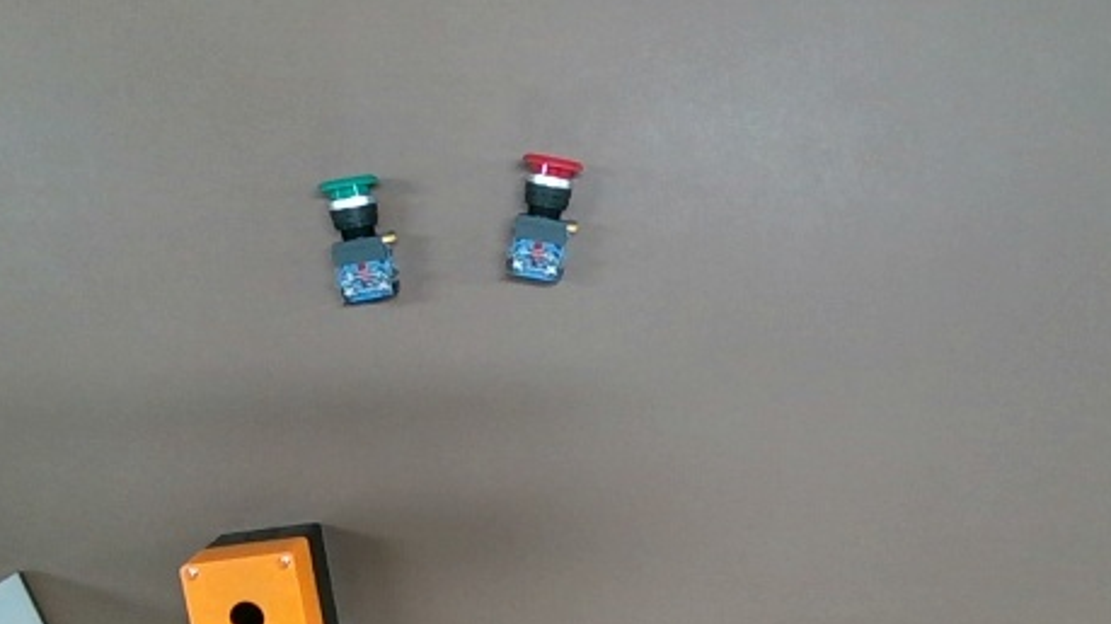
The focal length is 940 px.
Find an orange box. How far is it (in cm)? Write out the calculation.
Location: (257, 586)
Edge pixels: (189, 616), (330, 592)
Span in pixels = √((330 - 189)² + (616 - 592)²) = 143 px
Actual span ≈ 8.7 cm
Depth = focal length × actual span / span in pixels = 940 × 8.7 / 143 = 57.2 cm
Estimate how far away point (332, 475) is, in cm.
63.8
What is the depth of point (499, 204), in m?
0.611
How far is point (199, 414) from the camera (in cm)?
63.1
